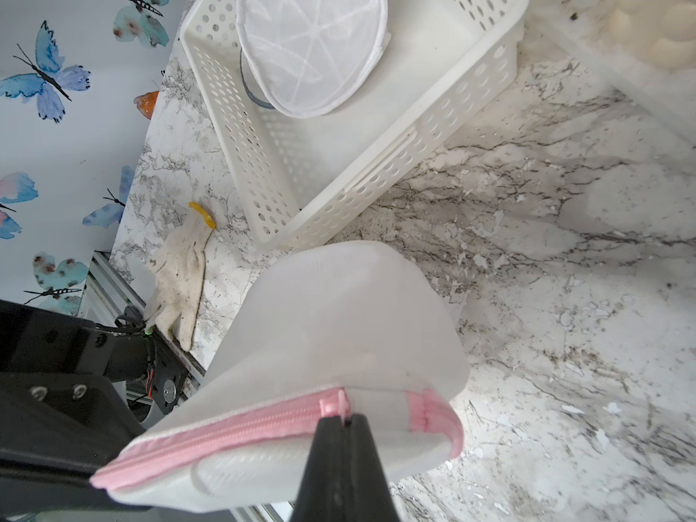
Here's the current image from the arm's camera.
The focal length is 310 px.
> Find the depth of the surface at column 530, row 460.
0.230 metres.
> What's the distance from my viewpoint to the surface at column 44, row 418?
Approximately 0.110 metres.
> Report the depth value at the surface at column 568, row 436.
The camera is 0.222 metres from the surface at column 568, row 436.
> The surface at column 172, row 290 or the surface at column 510, row 17: which one is farther away from the camera?
The more distant is the surface at column 172, row 290.
> Please report the distance between the lens and the surface at column 479, row 416.
About 0.250 metres.
